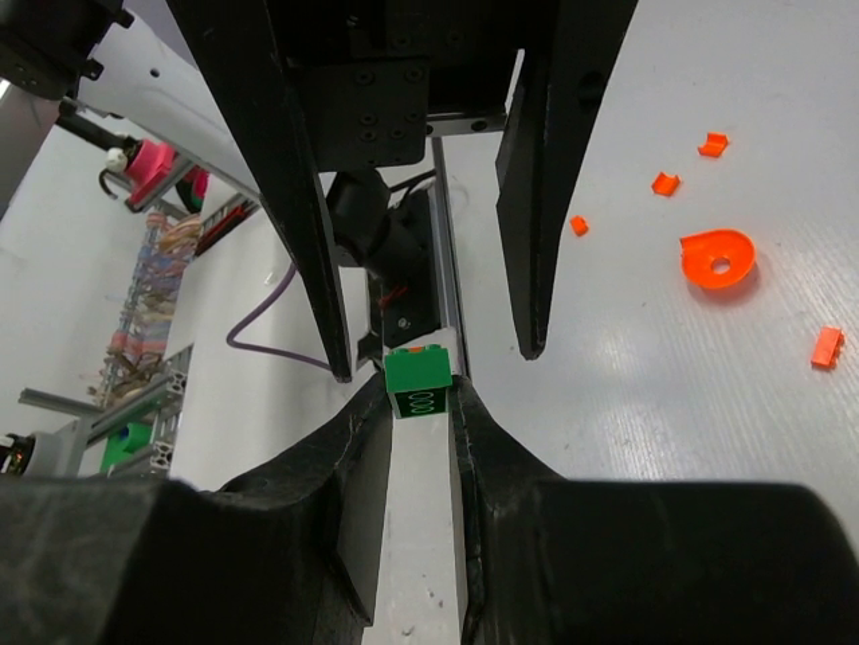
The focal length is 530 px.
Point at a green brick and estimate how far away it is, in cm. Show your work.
Pixel: (419, 376)
Endpoints: (386, 385), (451, 377)
Apparent span = sqrt((451 - 386)^2 + (385 - 377)^2) = 65 px
Real span ≈ 1.6 cm
Depth = focal length * real span / apparent span = 530 * 1.6 / 65 = 13.0 cm
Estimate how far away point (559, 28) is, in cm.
12.4
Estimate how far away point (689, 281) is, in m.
0.396
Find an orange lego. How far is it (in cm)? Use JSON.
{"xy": [830, 339], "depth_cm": 31.9}
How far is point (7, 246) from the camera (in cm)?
207.2
